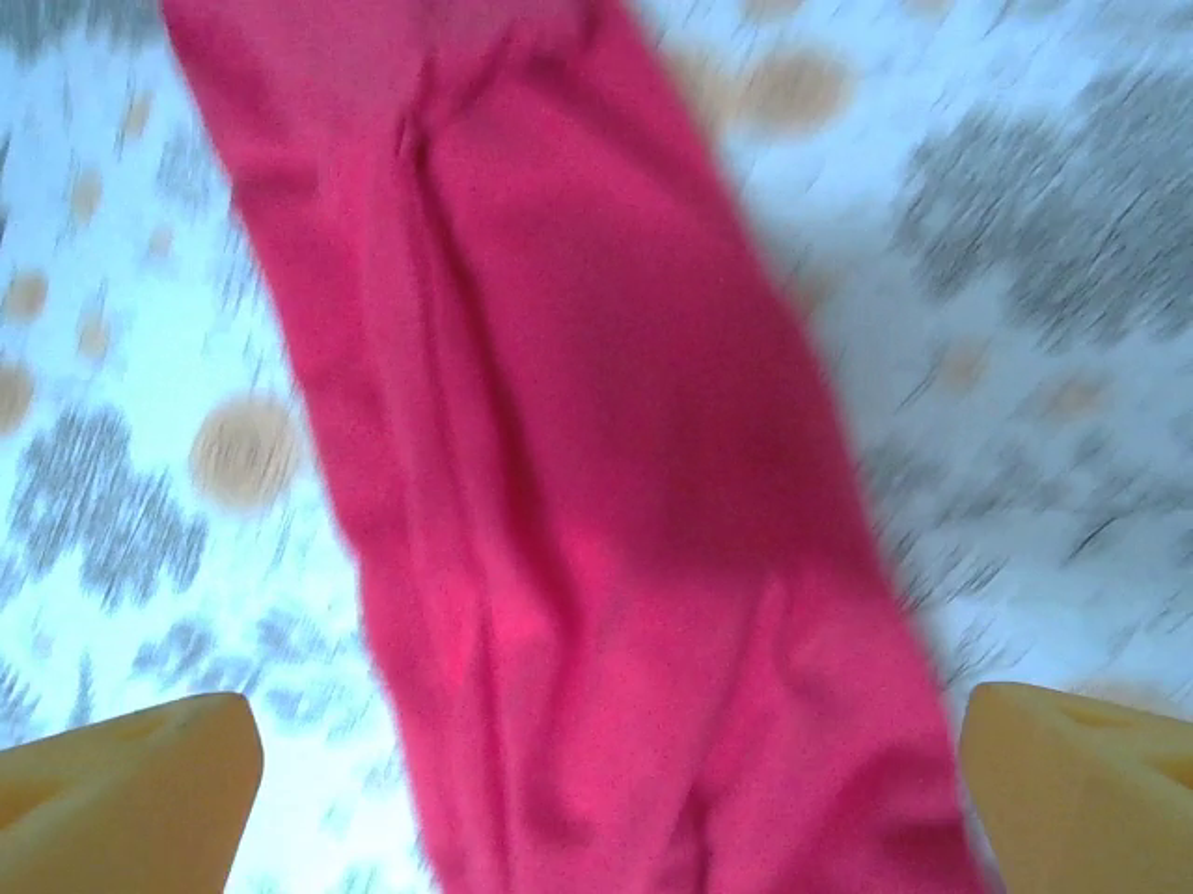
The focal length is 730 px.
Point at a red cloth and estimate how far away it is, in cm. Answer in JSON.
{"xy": [653, 665], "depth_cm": 19.2}
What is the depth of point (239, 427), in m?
0.238
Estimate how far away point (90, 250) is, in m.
0.264
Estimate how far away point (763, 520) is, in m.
0.192
